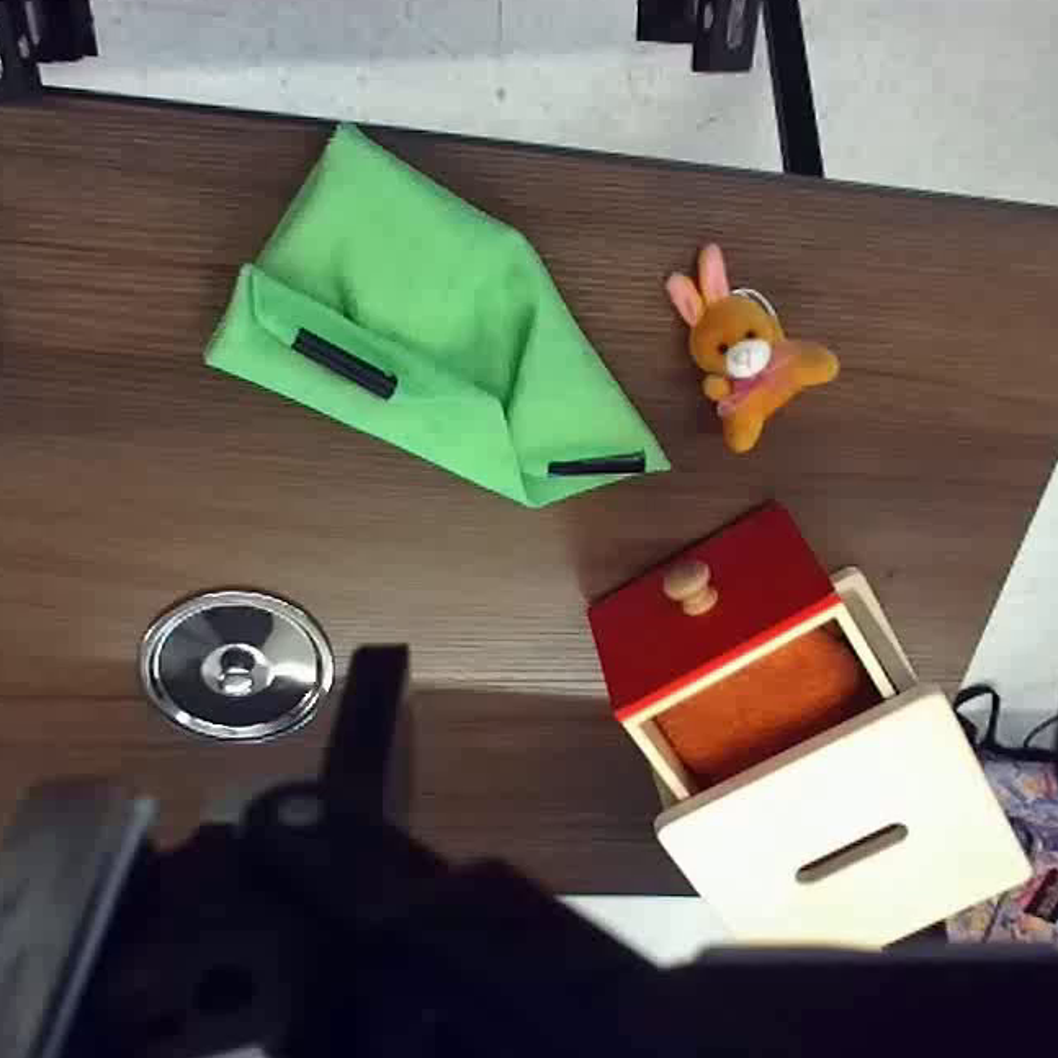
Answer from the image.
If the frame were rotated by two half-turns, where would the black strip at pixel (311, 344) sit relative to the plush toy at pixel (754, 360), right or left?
left
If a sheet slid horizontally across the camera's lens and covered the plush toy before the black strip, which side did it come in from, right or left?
right
